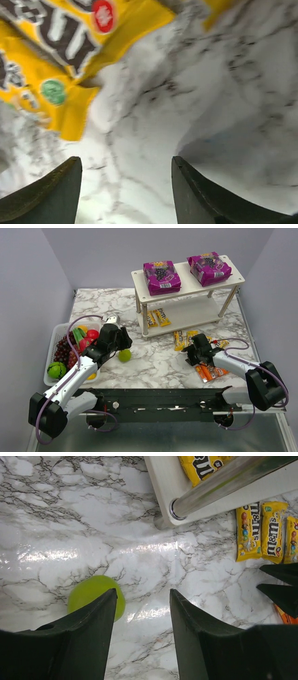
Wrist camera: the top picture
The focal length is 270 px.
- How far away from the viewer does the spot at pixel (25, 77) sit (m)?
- 0.148m.
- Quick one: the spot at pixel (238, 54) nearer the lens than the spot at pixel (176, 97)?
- Yes
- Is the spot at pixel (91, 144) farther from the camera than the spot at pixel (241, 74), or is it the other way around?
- the spot at pixel (91, 144)
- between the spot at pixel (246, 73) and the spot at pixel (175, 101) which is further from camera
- I think the spot at pixel (175, 101).
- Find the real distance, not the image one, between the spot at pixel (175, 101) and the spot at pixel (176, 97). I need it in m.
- Around 0.002m.
